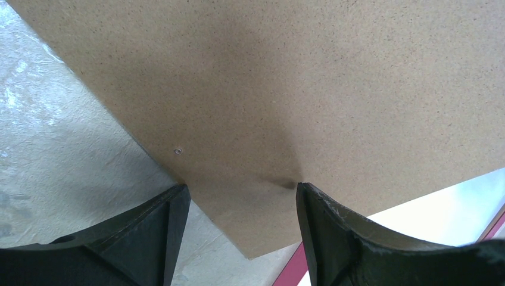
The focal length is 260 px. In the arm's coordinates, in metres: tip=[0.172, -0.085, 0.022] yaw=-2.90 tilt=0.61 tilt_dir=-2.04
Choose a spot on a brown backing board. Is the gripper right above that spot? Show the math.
Brown backing board: pixel (337, 95)
Going straight down, the gripper lands at: (238, 182)
Error right in the picture: about 0.054 m
Error up in the picture: about 0.052 m
Picture right, in the arm's axes = (cos(yaw), sin(yaw)) = (cos(-2.90), sin(-2.90)) = (-0.971, -0.239)
Picture up, in the arm's axes = (-sin(yaw), cos(yaw)) = (0.239, -0.971)
Move = error right * picture right + error up * picture up = 0.054 * (-0.971, -0.239) + 0.052 * (0.239, -0.971) = (-0.040, -0.063) m
New position = tip + move = (0.172, -0.085) + (-0.040, -0.063) = (0.132, -0.148) m
Length of the move = sqrt((-0.040)^2 + (-0.063)^2) = 0.075 m
Lined up (within 0.02 m)? 0.075 >= 0.02, so no
